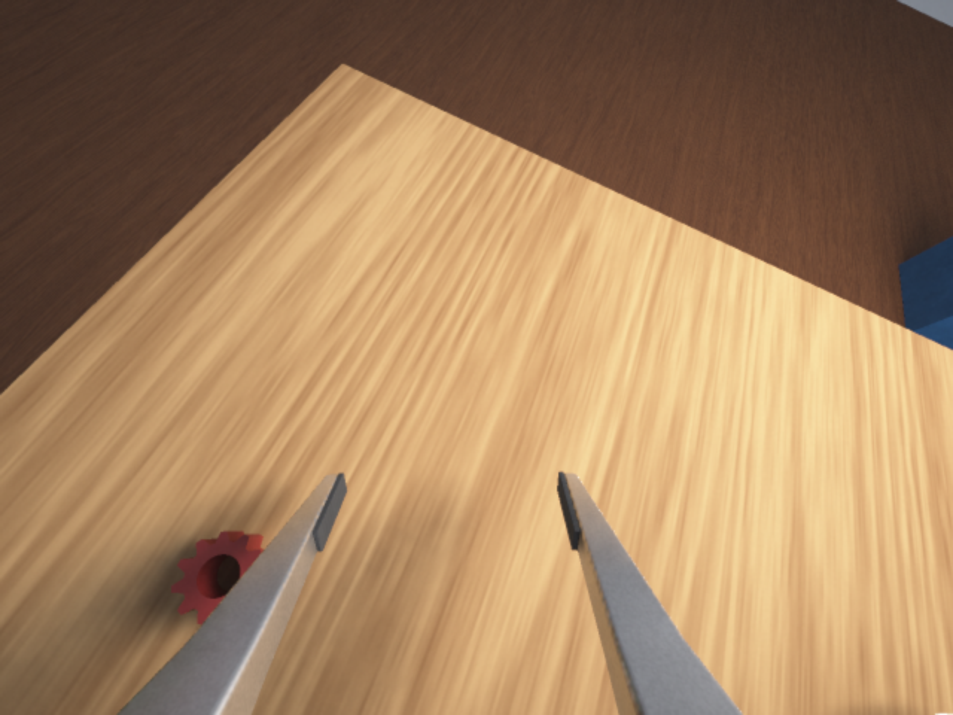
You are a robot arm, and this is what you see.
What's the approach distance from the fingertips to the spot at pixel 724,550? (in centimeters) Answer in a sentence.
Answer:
Depth-wise, along the approach, the spot at pixel 724,550 lies in front of the fingers by 2.2 cm.
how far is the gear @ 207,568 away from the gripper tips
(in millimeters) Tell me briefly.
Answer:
Straight-line range from the fingertips to the gear @ 207,568: 87 mm.
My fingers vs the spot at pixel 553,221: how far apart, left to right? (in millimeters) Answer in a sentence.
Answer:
The left/right gap between the gripper fingers and the spot at pixel 553,221 measures 54 mm to the right.
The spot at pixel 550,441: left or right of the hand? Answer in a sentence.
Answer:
Aligning the TCP with the spot at pixel 550,441 requires a shift to the right.
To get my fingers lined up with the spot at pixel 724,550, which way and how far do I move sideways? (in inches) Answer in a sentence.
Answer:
The left-right offset of the spot at pixel 724,550 with respect to the end effector is 4.8 in to the right.
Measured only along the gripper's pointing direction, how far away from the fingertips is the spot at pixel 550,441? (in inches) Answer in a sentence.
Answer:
For the fingertips to be even with the spot at pixel 550,441, the arm must advance 1.8 in.
